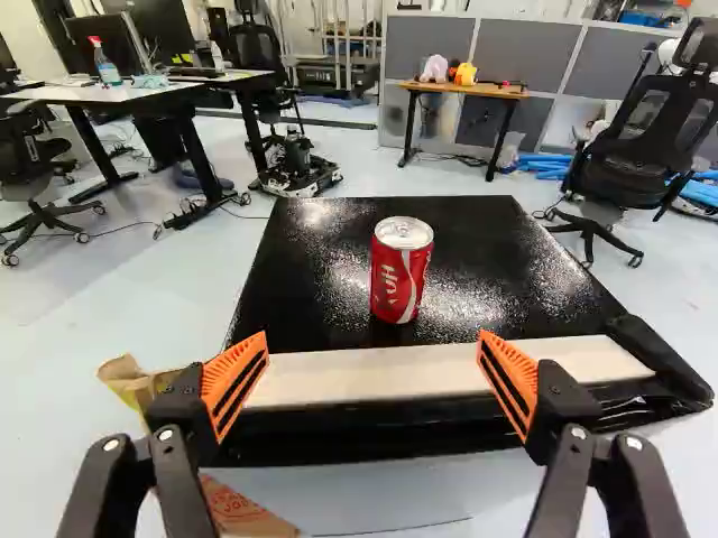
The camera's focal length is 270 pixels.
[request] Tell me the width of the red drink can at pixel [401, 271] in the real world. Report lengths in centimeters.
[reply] 6 cm
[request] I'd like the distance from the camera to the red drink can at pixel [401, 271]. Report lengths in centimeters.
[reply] 25 cm
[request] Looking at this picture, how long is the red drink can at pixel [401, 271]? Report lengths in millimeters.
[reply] 116 mm
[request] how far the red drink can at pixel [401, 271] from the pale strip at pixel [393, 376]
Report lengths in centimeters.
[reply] 10 cm
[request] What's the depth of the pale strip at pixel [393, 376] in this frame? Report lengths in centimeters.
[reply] 25 cm
